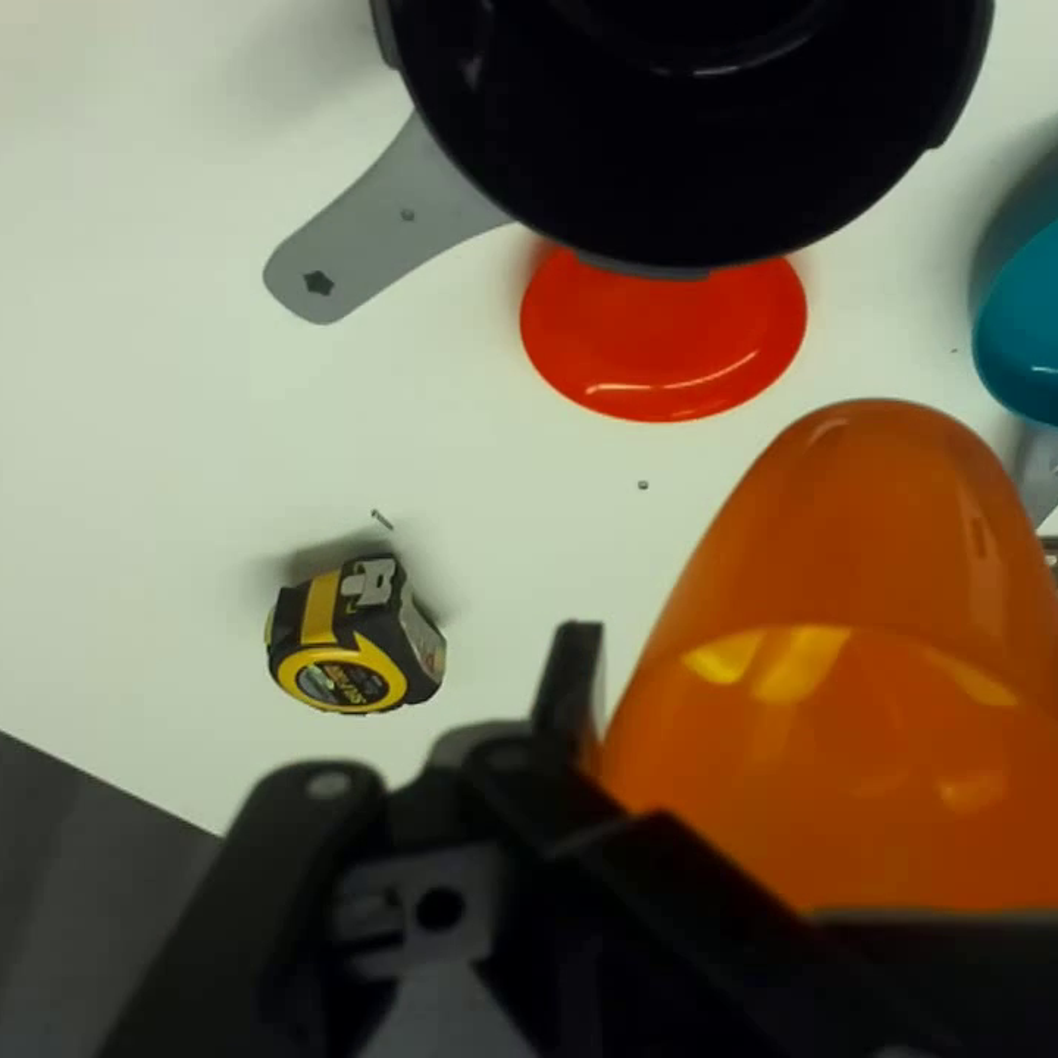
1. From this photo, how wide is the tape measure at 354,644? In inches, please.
2.9 inches
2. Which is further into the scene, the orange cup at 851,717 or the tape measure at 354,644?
The tape measure
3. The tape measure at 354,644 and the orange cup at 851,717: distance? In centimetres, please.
32.3 centimetres
